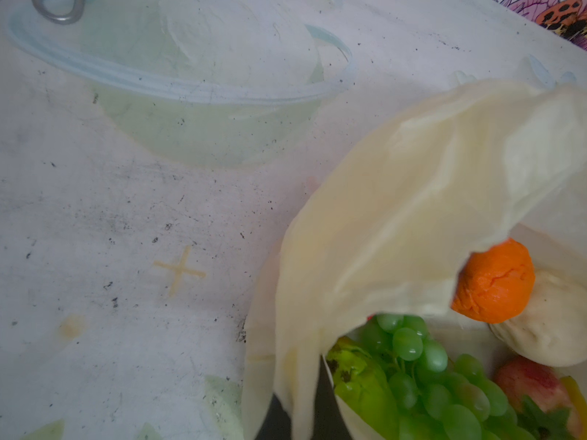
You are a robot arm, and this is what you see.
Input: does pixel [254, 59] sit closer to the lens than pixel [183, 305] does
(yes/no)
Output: no
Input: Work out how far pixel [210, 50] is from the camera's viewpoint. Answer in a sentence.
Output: The depth is 21.5 cm.
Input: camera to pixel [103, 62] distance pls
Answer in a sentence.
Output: Its depth is about 19.1 cm.
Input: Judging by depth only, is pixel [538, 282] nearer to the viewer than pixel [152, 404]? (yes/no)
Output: no
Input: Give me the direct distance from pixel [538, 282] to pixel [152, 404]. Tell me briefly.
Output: Looks like 28.3 cm.
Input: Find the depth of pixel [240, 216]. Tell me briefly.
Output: Around 19.2 cm.
